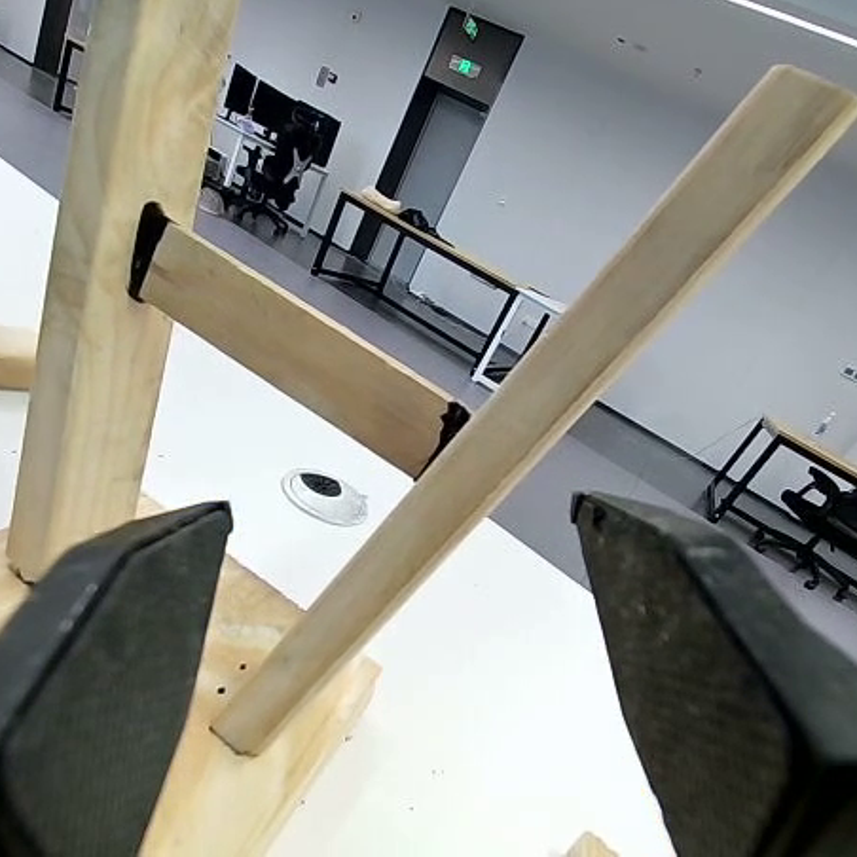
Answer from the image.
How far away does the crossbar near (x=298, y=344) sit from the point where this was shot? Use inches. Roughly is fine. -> Approx. 7 inches
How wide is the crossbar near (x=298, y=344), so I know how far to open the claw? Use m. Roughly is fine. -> Approx. 0.03 meters
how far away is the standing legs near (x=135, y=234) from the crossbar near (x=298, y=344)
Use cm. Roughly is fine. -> Approx. 6 centimeters
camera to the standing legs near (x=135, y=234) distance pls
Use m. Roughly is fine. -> Approx. 0.17 meters
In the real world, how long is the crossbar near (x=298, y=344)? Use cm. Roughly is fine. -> Approx. 10 centimeters
